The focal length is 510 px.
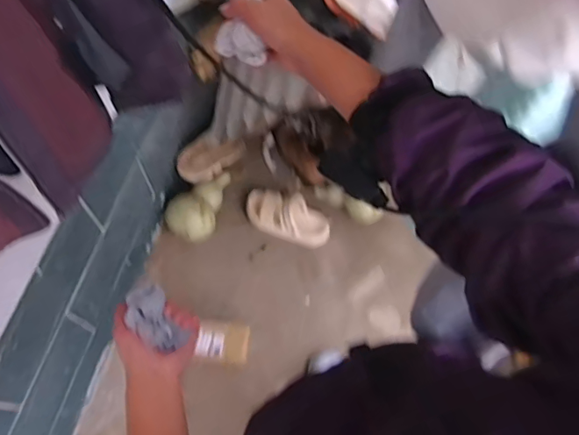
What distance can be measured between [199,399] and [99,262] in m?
0.474

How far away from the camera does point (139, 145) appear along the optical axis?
47.65 inches

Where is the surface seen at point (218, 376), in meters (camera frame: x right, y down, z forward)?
(-0.196, 0.441, 1.399)

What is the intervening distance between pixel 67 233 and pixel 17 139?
482 millimetres

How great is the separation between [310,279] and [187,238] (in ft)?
1.247

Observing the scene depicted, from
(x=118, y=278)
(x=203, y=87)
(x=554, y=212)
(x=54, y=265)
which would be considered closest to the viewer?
(x=554, y=212)

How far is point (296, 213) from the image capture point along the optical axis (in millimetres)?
1514

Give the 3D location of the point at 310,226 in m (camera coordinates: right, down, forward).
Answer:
(0.064, 0.027, 1.508)

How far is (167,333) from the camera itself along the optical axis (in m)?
0.530

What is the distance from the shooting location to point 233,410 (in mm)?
1388

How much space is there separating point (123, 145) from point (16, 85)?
2.148 feet

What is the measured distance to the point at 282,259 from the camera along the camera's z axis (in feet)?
4.974

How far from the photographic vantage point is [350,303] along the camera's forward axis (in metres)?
1.466

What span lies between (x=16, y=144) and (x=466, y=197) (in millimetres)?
450

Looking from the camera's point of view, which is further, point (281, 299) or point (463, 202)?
point (281, 299)

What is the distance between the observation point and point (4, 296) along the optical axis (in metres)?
0.841

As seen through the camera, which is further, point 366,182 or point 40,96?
point 40,96

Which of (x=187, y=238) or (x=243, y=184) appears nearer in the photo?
(x=187, y=238)

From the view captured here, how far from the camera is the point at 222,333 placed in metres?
1.335

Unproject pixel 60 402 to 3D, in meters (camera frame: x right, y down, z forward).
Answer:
(-0.521, 0.421, 1.147)

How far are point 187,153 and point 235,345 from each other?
572mm

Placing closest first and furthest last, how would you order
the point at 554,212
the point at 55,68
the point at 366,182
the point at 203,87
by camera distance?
the point at 554,212, the point at 366,182, the point at 55,68, the point at 203,87

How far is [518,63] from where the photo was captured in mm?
214
